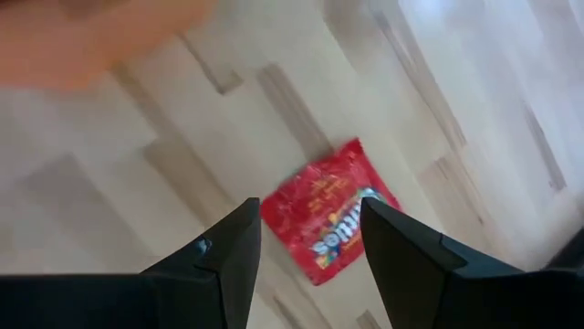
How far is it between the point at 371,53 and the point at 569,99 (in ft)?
0.676

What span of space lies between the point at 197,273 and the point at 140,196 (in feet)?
0.453

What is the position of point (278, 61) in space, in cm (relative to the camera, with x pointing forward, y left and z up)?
(19.4, 0.8, 6.6)

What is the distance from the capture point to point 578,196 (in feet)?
0.905

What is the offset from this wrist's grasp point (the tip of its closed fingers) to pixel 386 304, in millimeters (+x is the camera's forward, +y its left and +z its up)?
(-22, -17, -23)

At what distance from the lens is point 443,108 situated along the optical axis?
231mm

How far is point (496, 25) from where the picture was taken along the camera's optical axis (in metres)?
0.243

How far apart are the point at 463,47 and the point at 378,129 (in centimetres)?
10.2

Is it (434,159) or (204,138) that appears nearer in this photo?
(204,138)

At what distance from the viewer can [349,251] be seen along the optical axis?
8.04 inches

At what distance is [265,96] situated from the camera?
192 mm

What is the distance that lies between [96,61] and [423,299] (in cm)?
19.2

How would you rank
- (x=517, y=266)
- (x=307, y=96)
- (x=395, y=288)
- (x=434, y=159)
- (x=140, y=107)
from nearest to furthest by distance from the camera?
(x=395, y=288) → (x=140, y=107) → (x=307, y=96) → (x=434, y=159) → (x=517, y=266)

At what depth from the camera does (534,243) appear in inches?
10.34

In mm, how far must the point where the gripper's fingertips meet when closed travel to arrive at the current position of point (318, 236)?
93

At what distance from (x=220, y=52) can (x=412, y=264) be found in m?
0.163

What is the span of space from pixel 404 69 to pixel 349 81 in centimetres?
4.7

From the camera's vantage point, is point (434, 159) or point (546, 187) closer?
point (434, 159)

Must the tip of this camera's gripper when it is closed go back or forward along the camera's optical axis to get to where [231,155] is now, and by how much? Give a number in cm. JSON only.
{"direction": "forward", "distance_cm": 7.8}

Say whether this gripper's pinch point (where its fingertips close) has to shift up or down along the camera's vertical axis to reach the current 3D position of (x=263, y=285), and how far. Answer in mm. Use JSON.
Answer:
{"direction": "down", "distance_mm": 63}

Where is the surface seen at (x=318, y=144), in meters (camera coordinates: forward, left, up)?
(0.204, -0.019, 0.012)

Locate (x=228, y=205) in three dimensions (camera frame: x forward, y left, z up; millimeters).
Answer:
(188, 40, -27)

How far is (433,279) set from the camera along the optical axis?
6.4 centimetres

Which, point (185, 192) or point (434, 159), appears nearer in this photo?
point (185, 192)

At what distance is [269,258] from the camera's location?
7.75 inches

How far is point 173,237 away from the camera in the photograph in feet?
0.590

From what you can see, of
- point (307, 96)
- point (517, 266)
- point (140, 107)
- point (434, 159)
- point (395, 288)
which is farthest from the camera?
point (517, 266)
